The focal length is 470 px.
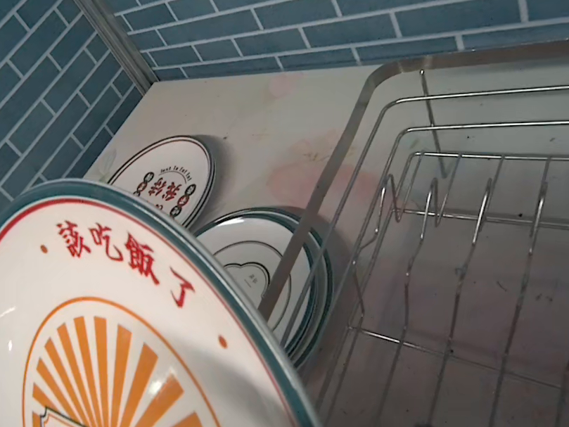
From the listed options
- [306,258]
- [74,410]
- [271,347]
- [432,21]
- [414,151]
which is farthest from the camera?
[432,21]

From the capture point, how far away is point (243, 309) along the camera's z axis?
0.368 ft

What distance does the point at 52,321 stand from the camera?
16.6cm

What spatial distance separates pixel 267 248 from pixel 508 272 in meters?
0.196

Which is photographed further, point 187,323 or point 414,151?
point 414,151

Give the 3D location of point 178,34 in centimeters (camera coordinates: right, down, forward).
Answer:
(-18.3, -28.9, 78.6)

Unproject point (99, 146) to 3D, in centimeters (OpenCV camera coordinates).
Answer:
(-35.6, -11.8, 85.7)

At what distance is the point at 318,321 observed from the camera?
411 mm

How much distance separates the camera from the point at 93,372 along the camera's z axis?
158 millimetres

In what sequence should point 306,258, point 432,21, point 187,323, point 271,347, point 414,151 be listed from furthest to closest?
point 432,21 → point 414,151 → point 306,258 → point 187,323 → point 271,347

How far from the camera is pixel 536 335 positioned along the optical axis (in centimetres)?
37.5

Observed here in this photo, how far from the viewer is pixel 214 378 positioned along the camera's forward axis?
0.129m

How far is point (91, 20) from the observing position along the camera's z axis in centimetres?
80.2

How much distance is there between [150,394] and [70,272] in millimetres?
48

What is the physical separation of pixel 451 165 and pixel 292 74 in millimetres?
280

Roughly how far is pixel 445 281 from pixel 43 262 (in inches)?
13.25

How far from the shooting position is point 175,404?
0.457 feet

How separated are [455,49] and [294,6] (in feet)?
0.652

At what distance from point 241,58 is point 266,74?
3.00 inches

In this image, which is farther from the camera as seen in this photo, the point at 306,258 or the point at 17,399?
the point at 306,258

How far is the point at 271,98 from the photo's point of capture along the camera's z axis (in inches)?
26.65

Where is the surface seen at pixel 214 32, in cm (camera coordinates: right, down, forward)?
(-11.5, -27.2, 74.6)

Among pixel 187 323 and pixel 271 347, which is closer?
pixel 271 347
